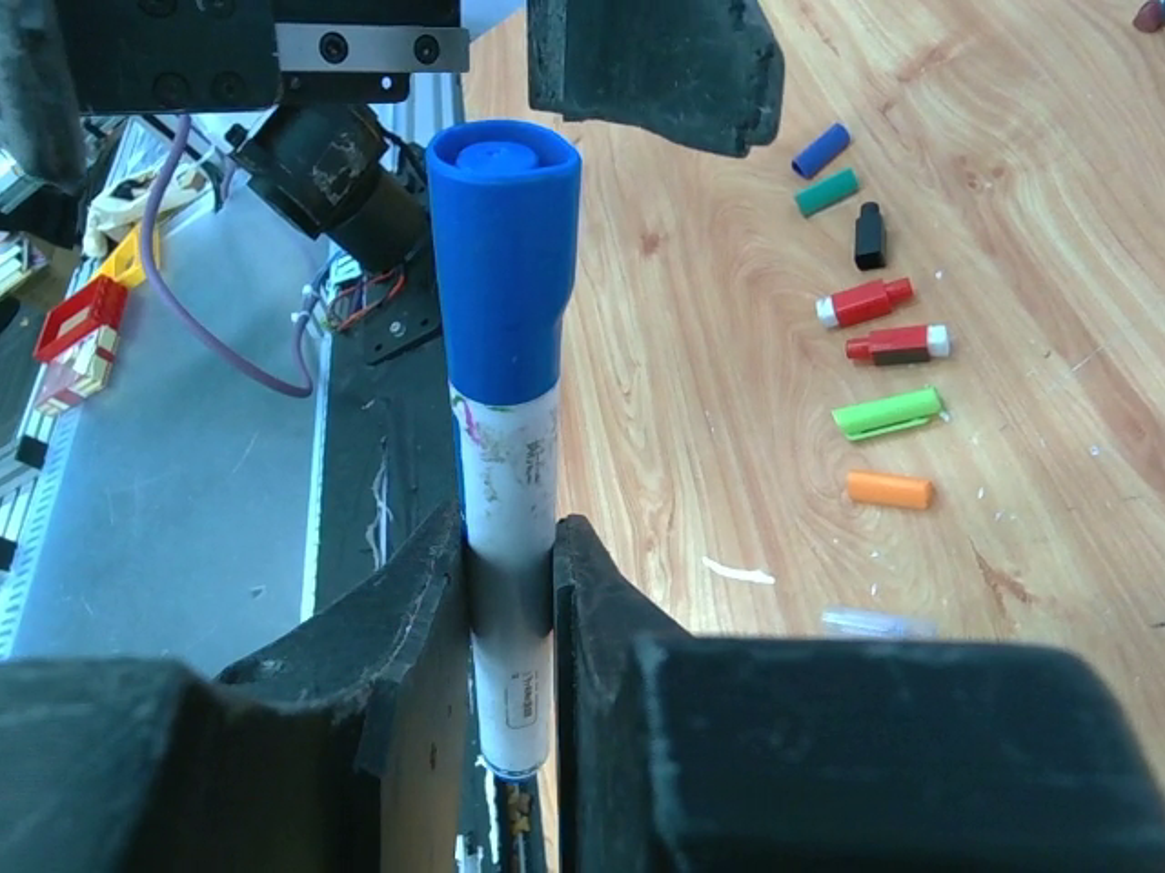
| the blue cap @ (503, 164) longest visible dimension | 34 mm |
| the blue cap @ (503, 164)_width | 16 mm |
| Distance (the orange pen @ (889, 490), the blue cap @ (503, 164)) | 270 mm |
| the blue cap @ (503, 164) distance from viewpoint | 85 mm |
